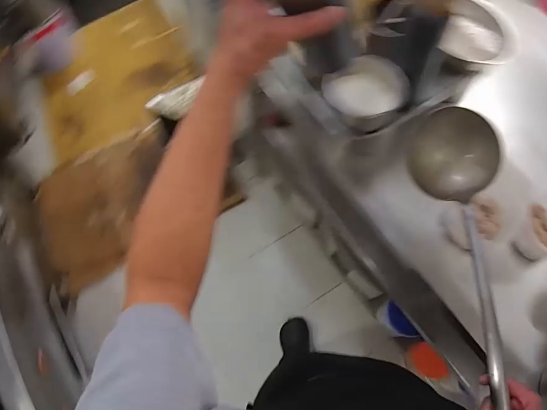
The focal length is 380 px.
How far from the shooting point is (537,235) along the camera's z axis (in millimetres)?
632

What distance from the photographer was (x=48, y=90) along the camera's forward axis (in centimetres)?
174.9

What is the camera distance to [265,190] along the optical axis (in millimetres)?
1545

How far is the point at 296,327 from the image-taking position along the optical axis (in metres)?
1.38

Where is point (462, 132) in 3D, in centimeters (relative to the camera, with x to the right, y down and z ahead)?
(24.7, -9.0, 44.8)

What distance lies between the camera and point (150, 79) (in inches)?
70.37

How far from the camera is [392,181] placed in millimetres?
737

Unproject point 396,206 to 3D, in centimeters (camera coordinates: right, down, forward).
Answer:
(23.4, 0.7, 70.4)

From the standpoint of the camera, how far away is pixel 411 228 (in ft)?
2.23

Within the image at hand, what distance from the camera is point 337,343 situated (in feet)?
4.50

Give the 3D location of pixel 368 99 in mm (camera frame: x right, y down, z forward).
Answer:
(163, -179, 621)

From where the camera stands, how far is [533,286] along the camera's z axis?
0.64 meters
